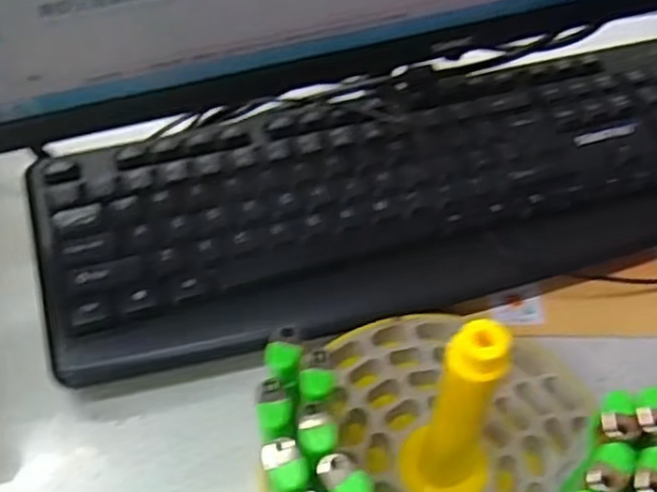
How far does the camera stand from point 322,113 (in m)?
0.429

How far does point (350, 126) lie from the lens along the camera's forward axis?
1.391ft

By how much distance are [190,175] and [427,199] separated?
0.415ft

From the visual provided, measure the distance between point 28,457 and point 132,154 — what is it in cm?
16.6

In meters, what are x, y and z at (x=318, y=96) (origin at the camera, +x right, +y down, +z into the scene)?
(-0.006, -0.087, 0.436)

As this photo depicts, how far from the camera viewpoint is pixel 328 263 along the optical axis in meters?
0.368

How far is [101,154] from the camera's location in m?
0.409

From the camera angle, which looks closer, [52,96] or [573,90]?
[52,96]

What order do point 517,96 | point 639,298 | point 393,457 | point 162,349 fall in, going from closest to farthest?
point 393,457 < point 162,349 < point 639,298 < point 517,96

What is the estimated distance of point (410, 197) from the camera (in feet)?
1.281

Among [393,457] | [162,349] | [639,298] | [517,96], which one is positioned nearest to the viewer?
[393,457]

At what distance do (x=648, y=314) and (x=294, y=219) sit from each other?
0.649 ft

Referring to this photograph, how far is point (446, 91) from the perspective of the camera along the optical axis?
1.465ft

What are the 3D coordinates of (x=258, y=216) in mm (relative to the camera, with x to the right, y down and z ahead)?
(-36, -15, 378)

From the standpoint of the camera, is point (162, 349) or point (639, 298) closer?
point (162, 349)

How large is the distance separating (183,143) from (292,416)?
0.209 meters

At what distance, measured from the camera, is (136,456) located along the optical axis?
0.329 metres

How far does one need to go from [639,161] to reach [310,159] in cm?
19.0

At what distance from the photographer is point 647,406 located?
0.251 meters

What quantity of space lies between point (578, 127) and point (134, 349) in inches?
11.17

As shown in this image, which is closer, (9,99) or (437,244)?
(9,99)

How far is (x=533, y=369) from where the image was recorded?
1.113 feet

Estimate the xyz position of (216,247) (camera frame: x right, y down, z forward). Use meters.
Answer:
(-0.055, 0.001, 0.365)
